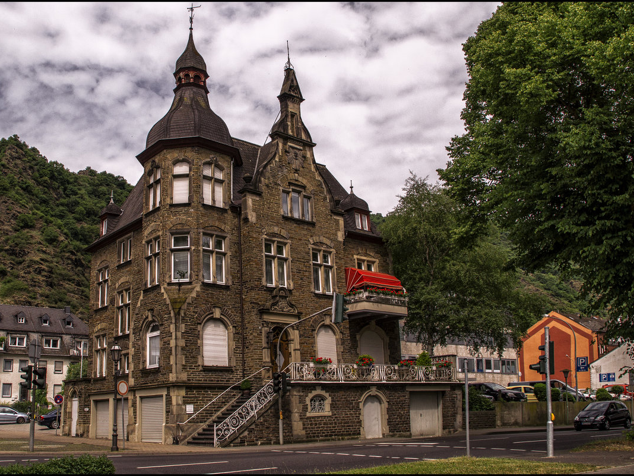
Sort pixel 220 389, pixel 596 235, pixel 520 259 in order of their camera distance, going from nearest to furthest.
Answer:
1. pixel 596 235
2. pixel 520 259
3. pixel 220 389

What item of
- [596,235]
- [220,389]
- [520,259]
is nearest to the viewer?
[596,235]

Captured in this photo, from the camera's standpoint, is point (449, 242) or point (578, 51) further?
point (449, 242)

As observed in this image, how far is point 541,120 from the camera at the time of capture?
66.0ft

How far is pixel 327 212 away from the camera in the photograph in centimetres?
3365

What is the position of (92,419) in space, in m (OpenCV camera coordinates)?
(-12.29, 9.90, 33.66)

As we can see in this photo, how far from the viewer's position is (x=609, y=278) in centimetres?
1763

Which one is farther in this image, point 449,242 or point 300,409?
point 449,242

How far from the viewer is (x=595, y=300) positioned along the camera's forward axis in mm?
19771

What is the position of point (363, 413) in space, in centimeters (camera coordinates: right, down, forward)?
(217, 820, 2864)

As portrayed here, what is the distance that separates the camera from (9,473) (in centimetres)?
1096

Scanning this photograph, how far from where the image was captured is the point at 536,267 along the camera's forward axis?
22.2m

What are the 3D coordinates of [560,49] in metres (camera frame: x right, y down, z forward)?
(7.51, -5.81, 18.85)

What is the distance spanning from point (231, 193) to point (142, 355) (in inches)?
346

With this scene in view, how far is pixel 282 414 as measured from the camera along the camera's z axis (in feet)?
83.3

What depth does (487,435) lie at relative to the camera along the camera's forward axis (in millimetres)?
29449

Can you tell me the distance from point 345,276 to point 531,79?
56.4 feet

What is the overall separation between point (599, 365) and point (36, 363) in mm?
59745

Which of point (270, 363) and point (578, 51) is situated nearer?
point (578, 51)

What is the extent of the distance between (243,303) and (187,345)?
3.51m

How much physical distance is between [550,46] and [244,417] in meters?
17.6

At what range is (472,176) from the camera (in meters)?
24.2

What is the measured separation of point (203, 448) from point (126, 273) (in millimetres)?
13002
